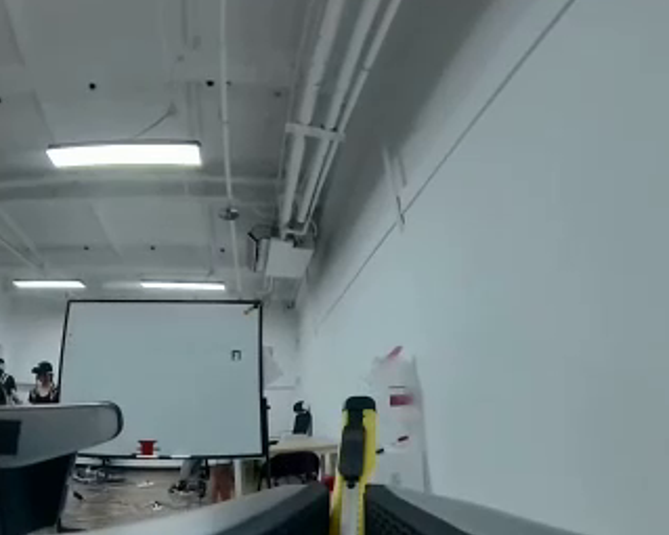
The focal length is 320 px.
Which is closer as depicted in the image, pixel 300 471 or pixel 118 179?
pixel 300 471

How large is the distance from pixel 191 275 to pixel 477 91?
4638mm

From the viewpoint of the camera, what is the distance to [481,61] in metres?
1.19

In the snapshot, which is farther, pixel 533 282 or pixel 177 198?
pixel 177 198

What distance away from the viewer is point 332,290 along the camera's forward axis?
315.8 cm

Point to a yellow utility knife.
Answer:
(353,487)

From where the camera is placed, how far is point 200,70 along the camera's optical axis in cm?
228.4

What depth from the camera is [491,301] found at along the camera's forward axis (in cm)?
103.5

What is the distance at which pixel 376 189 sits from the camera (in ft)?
7.33

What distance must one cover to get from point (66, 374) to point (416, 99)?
2475mm

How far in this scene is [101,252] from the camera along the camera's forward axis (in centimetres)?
412.2

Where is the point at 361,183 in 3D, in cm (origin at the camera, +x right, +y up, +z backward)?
(21.2, 67.0, -252.7)

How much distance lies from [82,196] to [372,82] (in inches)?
118.70

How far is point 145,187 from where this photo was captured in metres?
3.10

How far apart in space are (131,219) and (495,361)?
4.18 metres

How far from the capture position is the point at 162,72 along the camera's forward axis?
7.437 ft

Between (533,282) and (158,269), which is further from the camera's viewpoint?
(158,269)

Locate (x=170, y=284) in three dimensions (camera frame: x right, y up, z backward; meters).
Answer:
(-2.316, -0.175, -4.249)
